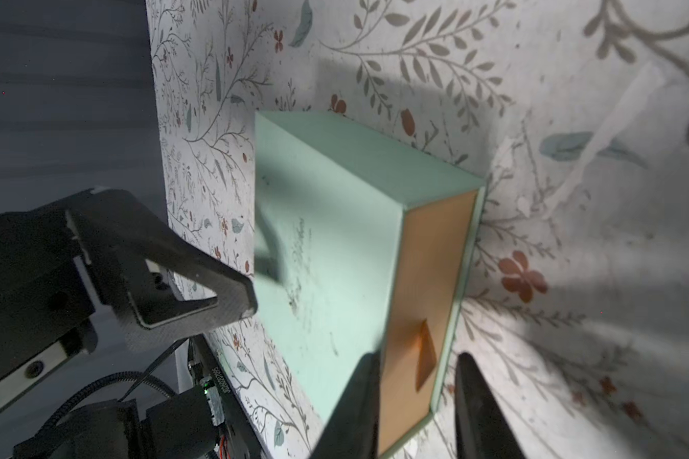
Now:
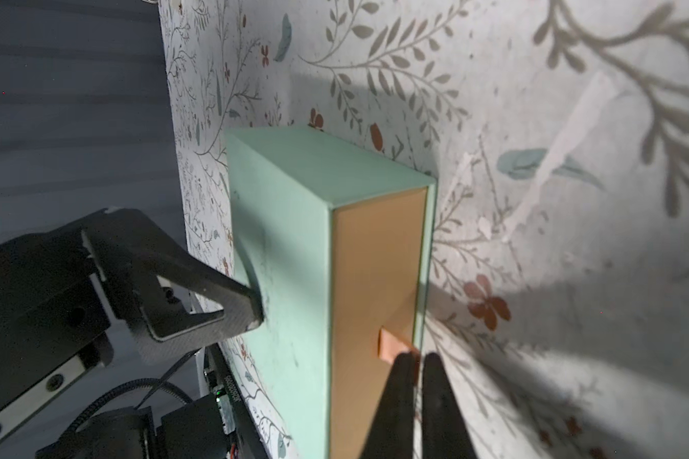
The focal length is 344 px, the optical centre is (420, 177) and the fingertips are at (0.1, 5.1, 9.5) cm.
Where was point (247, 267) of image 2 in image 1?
[270, 250]
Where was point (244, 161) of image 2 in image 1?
[275, 144]
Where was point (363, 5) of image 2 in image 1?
out of view
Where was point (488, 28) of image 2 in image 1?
[537, 20]
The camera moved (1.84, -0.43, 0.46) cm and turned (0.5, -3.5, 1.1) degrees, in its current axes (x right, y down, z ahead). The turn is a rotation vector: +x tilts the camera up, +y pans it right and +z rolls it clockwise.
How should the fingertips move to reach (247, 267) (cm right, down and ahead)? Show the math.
Same point in image 1: (270, 250)
Lens distortion: small
Corrected for the turn = (270, 250) rotated by (-0.5, 3.5, -1.1) degrees = (296, 254)
Parallax in x = 296 - 247 = 49 px
Pixels from centre = 296 - 420 = -124 px
Depth = (focal length * move right - pixels from centre * move ahead) / parallax = (344 * 1.84 - (-124) * 0.46) / 49 = (632.96 - (-57.04)) / 49 = 690 / 49 = 14.1 cm
Right of the camera ≈ -7.1 cm
Down from the camera ≈ 3.5 cm
Offset = (right, down, depth) - fingertips = (-7.1, 3.5, 14.1) - (0.1, 5.1, 9.5) = (-7.2, -1.6, 4.6) cm
Would the fingertips close on that exact spot? no
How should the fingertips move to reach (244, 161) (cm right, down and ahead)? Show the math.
Same point in image 1: (275, 144)
Lens distortion: small
Corrected for the turn = (275, 144) rotated by (-0.5, 3.5, -1.1) degrees = (299, 150)
Parallax in x = 299 - 244 = 55 px
Pixels from centre = 299 - 420 = -121 px
Depth = (focal length * move right - pixels from centre * move ahead) / parallax = (344 * 1.84 - (-121) * 0.46) / 55 = (632.96 - (-55.66)) / 55 = 688.62 / 55 = 12.5 cm
Right of the camera = (x - centre x) * depth / focal length = (244 - 420) * 12.5 / 344 = -6.4 cm
Down from the camera = (y - centre y) * depth / focal length = (161 - 177) * 12.5 / 344 = -0.6 cm
Offset = (right, down, depth) - fingertips = (-6.4, -0.6, 12.5) - (0.1, 5.1, 9.5) = (-6.5, -5.7, 3.0) cm
Would the fingertips close on that exact spot? no
